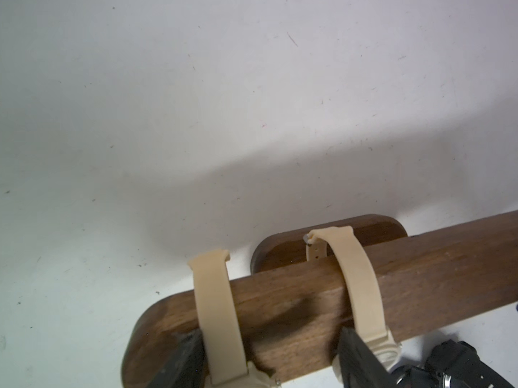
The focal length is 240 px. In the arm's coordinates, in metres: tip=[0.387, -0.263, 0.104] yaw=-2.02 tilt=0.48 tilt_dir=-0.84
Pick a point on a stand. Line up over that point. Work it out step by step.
Stand: at (419, 284)
Where the gripper would land: (273, 339)
Error right in the picture ~ 0.070 m
Error up in the picture ~ 0.015 m
Picture right, in the arm's axes = (cos(yaw), sin(yaw)) = (cos(-2.02), sin(-2.02)) = (-0.434, -0.901)
Picture up, in the arm's axes = (-sin(yaw), cos(yaw)) = (0.901, -0.434)
Move = error right * picture right + error up * picture up = 0.070 * (-0.434, -0.901) + 0.015 * (0.901, -0.434) = (-0.017, -0.070) m
Goal = tip + move = (0.387, -0.263) + (-0.017, -0.070) = (0.370, -0.333) m
Distance to move = sqrt((-0.017)**2 + (-0.070)**2) = 0.072 m
Lined up before the move (within 0.02 m)? 0.072 >= 0.02, so no
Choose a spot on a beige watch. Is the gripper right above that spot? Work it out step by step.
Beige watch: at (221, 329)
Where the gripper would land: (273, 339)
Error right in the picture ~ -0.020 m
Error up in the picture ~ 0.009 m
Picture right, in the arm's axes = (cos(yaw), sin(yaw)) = (cos(-2.02), sin(-2.02)) = (-0.434, -0.901)
Picture up, in the arm's axes = (-sin(yaw), cos(yaw)) = (0.901, -0.434)
Move = error right * picture right + error up * picture up = -0.020 * (-0.434, -0.901) + 0.009 * (0.901, -0.434) = (0.017, 0.014) m
Goal = tip + move = (0.387, -0.263) + (0.017, 0.014) = (0.404, -0.249) m
Distance to move = sqrt(0.017**2 + 0.014**2) = 0.022 m
Lined up (within 0.02 m)? 0.022 >= 0.02, so no
